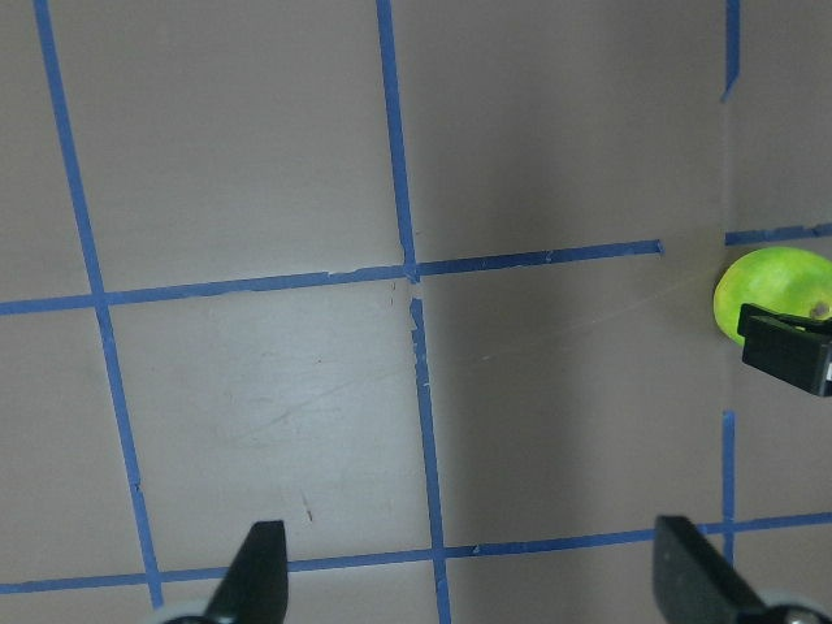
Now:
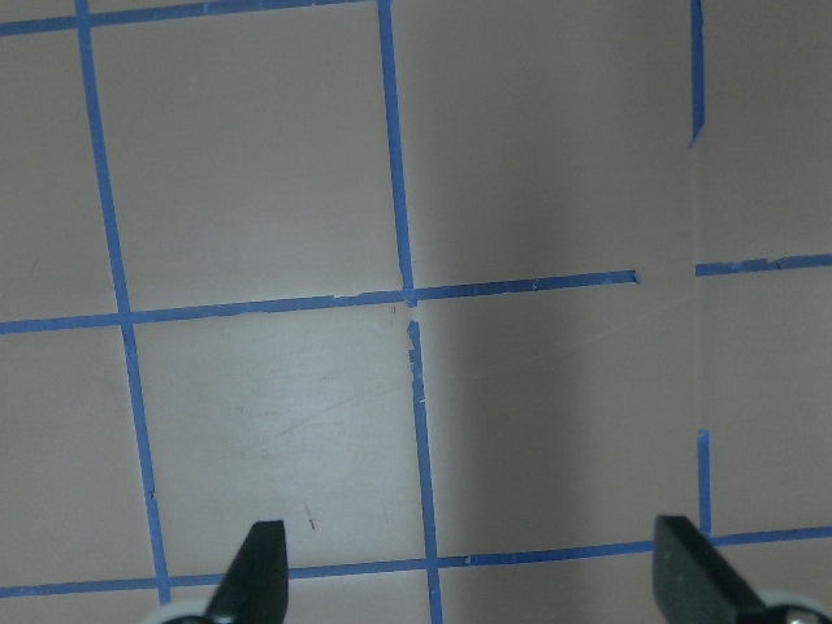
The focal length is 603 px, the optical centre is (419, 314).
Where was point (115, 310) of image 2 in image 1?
[87, 291]
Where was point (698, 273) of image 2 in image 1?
[728, 242]
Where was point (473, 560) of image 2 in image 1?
[482, 550]
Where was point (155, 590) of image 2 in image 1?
[145, 586]
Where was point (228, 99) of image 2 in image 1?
[203, 52]
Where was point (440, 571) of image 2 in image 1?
[446, 561]
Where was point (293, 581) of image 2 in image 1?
[291, 576]
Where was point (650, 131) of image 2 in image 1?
[678, 84]
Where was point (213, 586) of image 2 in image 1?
[209, 584]
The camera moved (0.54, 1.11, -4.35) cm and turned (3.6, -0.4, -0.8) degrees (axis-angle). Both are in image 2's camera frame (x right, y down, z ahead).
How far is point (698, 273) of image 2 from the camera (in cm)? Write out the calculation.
Same point in image 1: (728, 242)
Lens distortion: small
With the camera's turn undone = (728, 242) rotated by (-3.6, 0.4, 0.8) degrees = (732, 284)
Disparity in x = 732 − 698 = 34 px
Pixels from centre = 732 − 419 = 313 px
Depth = (focal length × move right − pixels from centre × move ahead) ÷ disparity = (603 × 0.54 − 313 × (-4.35)) ÷ 34 = (325.62 − (-1361.55)) ÷ 34 = 1687.17 ÷ 34 = 49.6 cm
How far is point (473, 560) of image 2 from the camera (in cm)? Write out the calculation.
Same point in image 1: (482, 550)
Lens distortion: small
With the camera's turn undone = (482, 550) rotated by (-3.6, 0.4, 0.8) degrees = (484, 596)
Disparity in y = 596 − 560 = 36 px
Pixels from centre = 596 − 314 = 282 px
Depth = (focal length × move down − pixels from centre × move ahead) ÷ disparity = (603 × 1.11 − 282 × (-4.35)) ÷ 36 = (669.33 − (-1226.7)) ÷ 36 = 1896.03 ÷ 36 = 52.7 cm
